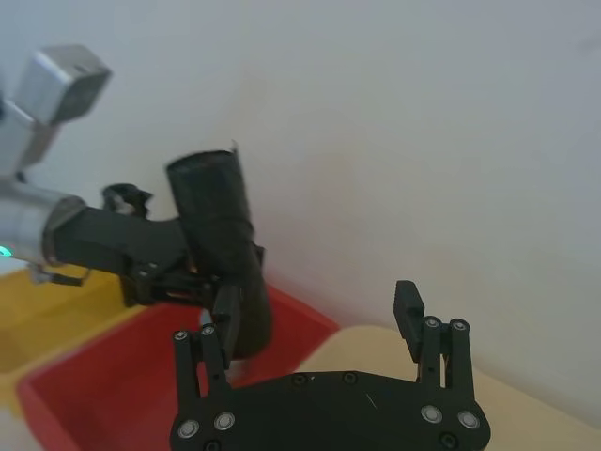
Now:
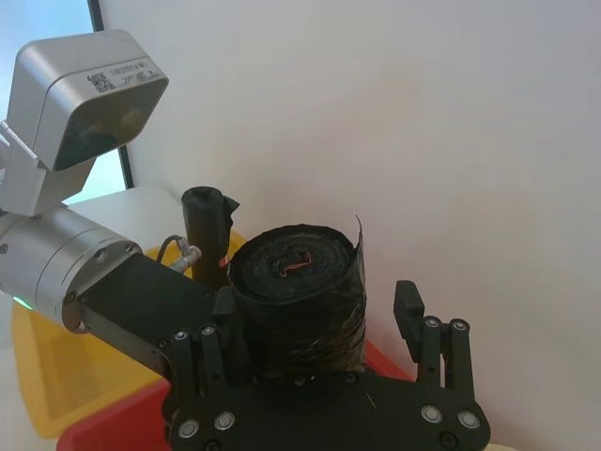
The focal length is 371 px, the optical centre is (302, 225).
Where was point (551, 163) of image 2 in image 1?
[362, 129]
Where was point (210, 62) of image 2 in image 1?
[112, 85]
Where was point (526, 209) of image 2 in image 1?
[354, 162]
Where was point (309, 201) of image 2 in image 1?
hidden
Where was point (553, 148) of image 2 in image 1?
[361, 120]
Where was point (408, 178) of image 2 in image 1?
[282, 156]
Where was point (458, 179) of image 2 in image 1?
[313, 150]
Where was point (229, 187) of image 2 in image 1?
hidden
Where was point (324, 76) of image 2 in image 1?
[213, 89]
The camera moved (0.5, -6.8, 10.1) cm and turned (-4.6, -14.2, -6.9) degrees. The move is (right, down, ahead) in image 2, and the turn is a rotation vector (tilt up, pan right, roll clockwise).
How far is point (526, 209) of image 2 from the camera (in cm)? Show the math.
Same point in image 1: (354, 162)
Lens distortion: small
Corrected for the turn = (354, 162) rotated by (4.6, 14.2, 6.9) degrees = (465, 138)
Disparity in y = 138 - 209 = -71 px
Pixels from centre = 138 - 225 = -87 px
Depth = (focal length * move down - pixels from centre * move ahead) / disparity = (371 * (-6.8) - (-87) * 10.1) / (-71) = (-2522.8 - (-878.7)) / (-71) = -1644.1 / (-71) = 23.2 cm
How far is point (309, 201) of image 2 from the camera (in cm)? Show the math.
Same point in image 1: hidden, so can't triangulate
Depth by eye ~ 40.6 cm
